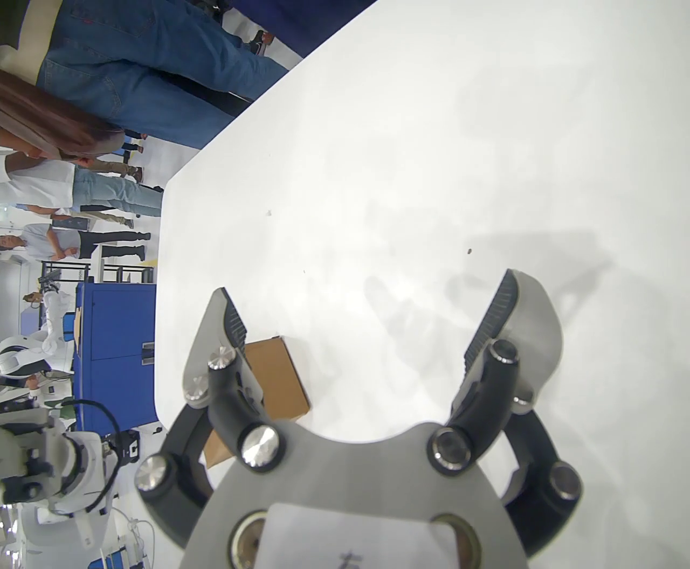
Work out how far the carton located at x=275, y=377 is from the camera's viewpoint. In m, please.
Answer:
I'd say 0.260 m.
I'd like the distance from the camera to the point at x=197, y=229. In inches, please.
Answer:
Around 19.3 in.
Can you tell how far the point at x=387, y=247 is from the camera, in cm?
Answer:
It's 21.7 cm away.
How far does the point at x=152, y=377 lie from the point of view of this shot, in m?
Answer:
Roughly 1.052 m from the viewpoint.
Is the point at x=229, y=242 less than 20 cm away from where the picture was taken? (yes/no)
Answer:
No.
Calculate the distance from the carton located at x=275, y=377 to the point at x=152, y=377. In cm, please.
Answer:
It comes to 121.2 cm.
